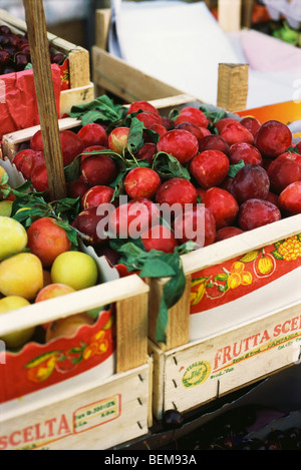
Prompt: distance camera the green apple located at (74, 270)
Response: Roughly 823 mm

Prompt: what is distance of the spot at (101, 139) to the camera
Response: Roughly 1024 mm

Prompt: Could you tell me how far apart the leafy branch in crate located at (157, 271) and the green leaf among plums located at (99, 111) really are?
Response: Roughly 434 mm

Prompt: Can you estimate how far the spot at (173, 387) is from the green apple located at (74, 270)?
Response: Roughly 165 mm

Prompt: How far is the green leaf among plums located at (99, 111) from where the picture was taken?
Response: Roughly 1138 mm

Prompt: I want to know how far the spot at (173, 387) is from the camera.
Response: Roughly 822 mm

